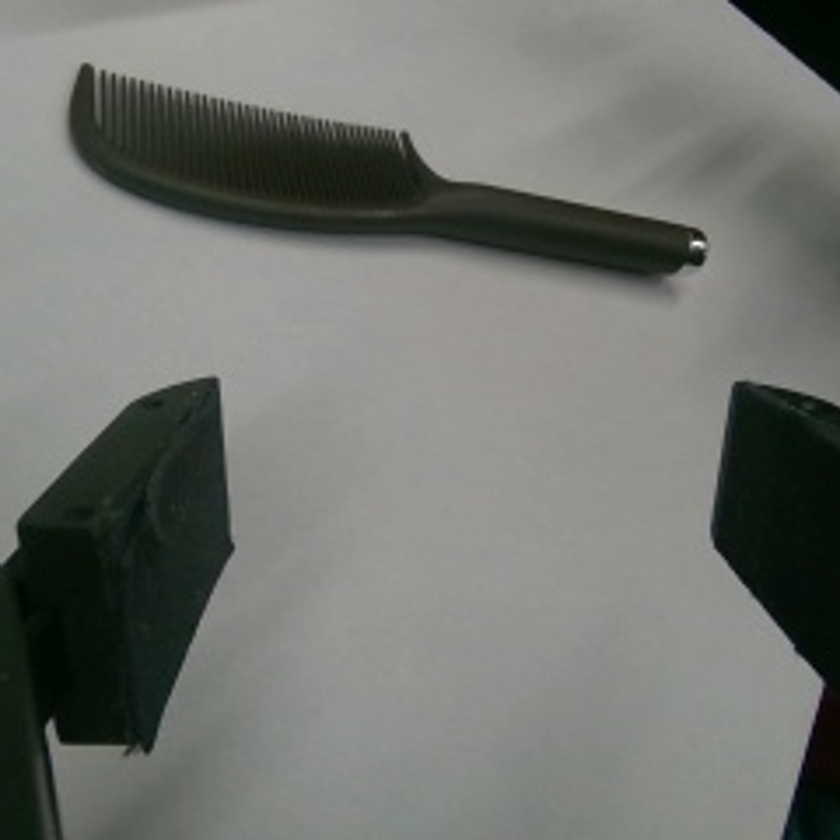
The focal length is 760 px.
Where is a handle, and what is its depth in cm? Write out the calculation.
Location: (481, 215)
Opposite edges: (555, 258), (566, 203)
Span in pixels = sqrt((566 - 555)**2 + (258 - 203)**2) = 56 px
True span ~ 1.9 cm
Distance from the camera = focal length * true span / span in pixels = 760 * 1.9 / 56 = 25.8 cm
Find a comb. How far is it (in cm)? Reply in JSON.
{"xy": [222, 159], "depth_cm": 22.0}
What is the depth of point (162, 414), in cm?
8.7
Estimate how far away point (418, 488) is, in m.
0.194
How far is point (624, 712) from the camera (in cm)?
18.6
